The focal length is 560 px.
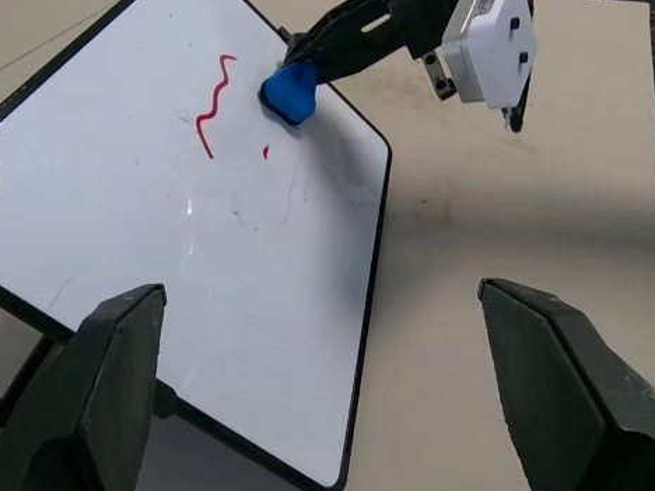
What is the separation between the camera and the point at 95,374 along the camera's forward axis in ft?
0.259

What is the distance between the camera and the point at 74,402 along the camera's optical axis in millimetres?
74

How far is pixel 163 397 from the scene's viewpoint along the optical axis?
20.2cm

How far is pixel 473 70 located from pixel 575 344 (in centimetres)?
21.1

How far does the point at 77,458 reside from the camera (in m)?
0.071

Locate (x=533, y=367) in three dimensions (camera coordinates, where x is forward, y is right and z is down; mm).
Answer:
(101, 37, 22)

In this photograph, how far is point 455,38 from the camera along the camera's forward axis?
26.9cm

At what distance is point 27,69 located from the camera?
1.692ft

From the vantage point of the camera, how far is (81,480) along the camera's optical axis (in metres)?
0.073

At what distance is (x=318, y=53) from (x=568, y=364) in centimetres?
29.3

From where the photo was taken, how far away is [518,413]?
0.347ft

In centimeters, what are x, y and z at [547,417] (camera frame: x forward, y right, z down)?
(9.5, 3.7, 2.9)

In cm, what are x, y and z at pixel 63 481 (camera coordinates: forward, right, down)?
(7.1, -3.6, 3.2)

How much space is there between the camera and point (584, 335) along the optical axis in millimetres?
95
